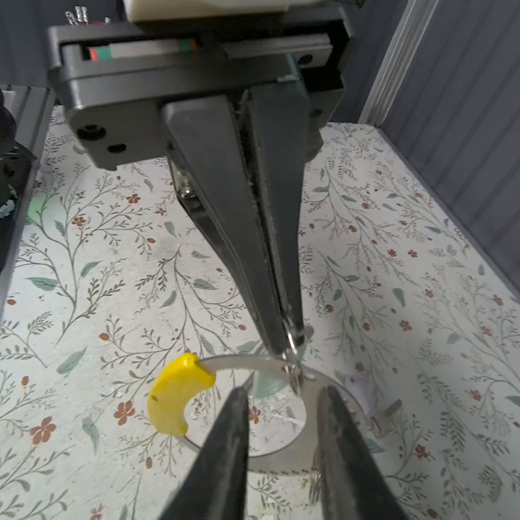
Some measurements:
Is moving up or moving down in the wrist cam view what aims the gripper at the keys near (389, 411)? Needs to go down.
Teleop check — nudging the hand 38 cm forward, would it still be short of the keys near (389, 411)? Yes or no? No.
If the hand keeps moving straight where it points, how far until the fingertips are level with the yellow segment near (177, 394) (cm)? Something like 3.1 cm.
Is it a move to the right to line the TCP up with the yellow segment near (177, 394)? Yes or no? No.
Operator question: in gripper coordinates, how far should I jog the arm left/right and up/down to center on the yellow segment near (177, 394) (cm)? Move the gripper 4.3 cm to the left and 3.7 cm down.
